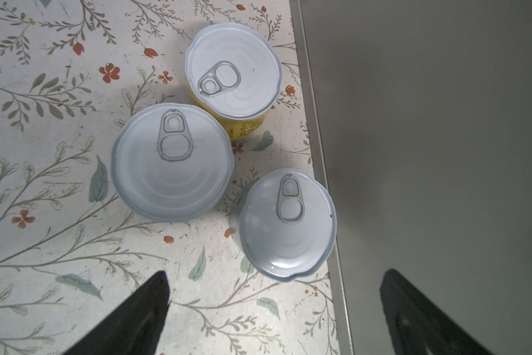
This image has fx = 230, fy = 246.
Q: Is the gripper lined up with the large lid at (287, 216) to within 2 inches? Yes or no?
A: yes
Q: How far ahead, along the approach direction, is the large lid at (287, 216) from the gripper fingers? A rough figure will do. Say it as you would aloud.
A: three inches
